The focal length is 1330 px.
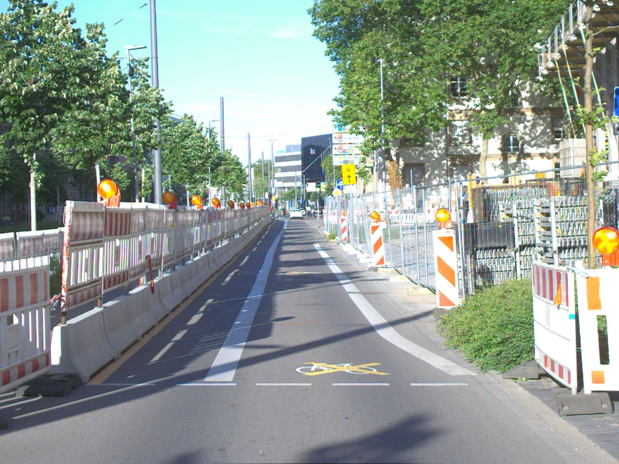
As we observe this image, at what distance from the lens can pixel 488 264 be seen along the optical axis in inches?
864

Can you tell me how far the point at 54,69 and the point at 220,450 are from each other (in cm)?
1861

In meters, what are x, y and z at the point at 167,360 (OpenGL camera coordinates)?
(-1.47, -1.32, -13.78)

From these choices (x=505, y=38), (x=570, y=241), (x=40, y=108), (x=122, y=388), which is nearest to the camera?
(x=122, y=388)

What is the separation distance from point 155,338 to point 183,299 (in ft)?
15.8

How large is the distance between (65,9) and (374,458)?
19602mm

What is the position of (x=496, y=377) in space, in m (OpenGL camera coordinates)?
(1.74, -1.35, -12.33)

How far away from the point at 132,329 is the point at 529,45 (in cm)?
6751

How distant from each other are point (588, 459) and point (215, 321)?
10.7 meters

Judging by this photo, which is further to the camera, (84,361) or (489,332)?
(489,332)

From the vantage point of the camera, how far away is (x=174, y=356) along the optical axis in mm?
14095

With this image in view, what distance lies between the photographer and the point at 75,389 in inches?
429

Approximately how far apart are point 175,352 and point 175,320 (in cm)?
416

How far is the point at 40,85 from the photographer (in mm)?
26051

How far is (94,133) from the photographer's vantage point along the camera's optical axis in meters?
35.5

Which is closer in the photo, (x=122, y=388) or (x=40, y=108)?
(x=122, y=388)

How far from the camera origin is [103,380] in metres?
12.0

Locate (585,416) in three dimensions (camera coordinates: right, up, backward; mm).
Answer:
(2015, -1342, -9679)

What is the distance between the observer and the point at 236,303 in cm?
2229

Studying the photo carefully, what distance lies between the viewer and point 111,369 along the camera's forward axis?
12560 mm

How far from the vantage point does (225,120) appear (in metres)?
74.2

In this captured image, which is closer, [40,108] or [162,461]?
[162,461]

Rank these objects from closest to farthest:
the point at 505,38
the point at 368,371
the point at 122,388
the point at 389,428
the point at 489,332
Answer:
the point at 389,428 < the point at 122,388 < the point at 368,371 < the point at 489,332 < the point at 505,38
